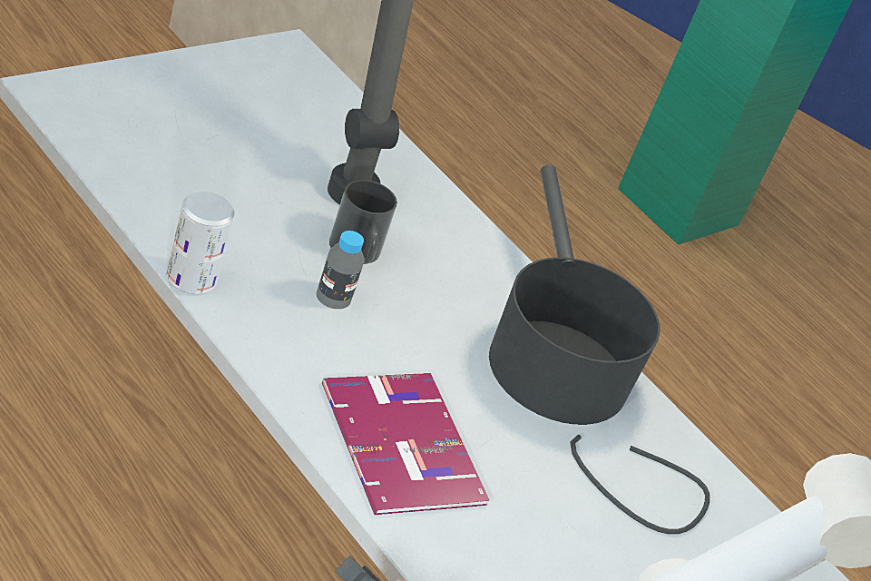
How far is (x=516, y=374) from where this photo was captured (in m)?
2.117

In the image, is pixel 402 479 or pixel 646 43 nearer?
pixel 402 479

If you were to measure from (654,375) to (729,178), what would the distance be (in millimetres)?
563

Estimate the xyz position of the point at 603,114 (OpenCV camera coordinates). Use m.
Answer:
(0.416, -0.434, 4.093)

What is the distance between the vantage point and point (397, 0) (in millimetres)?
2184

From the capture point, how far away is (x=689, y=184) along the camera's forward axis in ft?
12.075

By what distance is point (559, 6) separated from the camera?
4.450 metres

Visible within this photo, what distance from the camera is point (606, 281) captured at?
7.272 feet

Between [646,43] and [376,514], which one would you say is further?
[646,43]

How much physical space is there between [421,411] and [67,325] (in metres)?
1.161

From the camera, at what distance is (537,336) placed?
2067 millimetres

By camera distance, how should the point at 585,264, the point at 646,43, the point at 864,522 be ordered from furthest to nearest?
the point at 646,43 → the point at 585,264 → the point at 864,522

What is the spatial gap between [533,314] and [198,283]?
461mm

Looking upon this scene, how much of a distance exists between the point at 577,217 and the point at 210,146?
150.7 cm

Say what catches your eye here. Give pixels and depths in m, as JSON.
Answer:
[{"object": "book", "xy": [404, 443], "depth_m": 2.005}, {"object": "mug", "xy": [366, 216], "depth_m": 2.204}]

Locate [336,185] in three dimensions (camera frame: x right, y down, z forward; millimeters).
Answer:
(-140, -147, 2330)

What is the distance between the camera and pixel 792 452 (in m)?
3.314

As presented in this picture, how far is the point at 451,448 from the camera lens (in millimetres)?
2022
